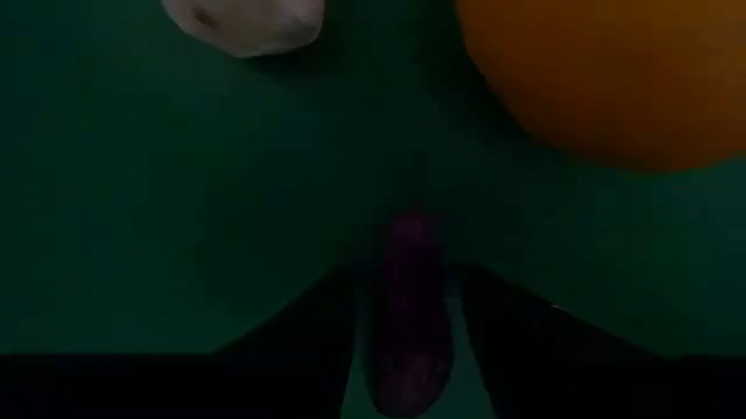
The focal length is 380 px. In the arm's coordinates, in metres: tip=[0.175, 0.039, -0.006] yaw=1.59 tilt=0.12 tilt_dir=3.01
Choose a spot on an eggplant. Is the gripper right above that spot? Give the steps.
Eggplant: at (408, 309)
Going straight down, the gripper lands at: (412, 276)
Gap right in the image ≈ -0.003 m
Gap up in the image ≈ -0.003 m
Image right, in the arm's axes = (cos(yaw), sin(yaw)) = (cos(1.59), sin(1.59)) = (-0.019, 1.000)
Image up, in the arm's axes = (-sin(yaw), cos(yaw)) = (-1.000, -0.019)
Move = gap right × image right + gap up × image up = -0.003 × (-0.019, 1.000) + (-0.003) × (-1.000, -0.019) = (0.003, -0.003) m
New position = tip + move = (0.175, 0.039) + (0.003, -0.003) = (0.178, 0.036) m
Distance to move = √(0.003² + (-0.003)²) = 0.004 m
Lined up (within 0.02 m)? 0.004 < 0.02, so yes
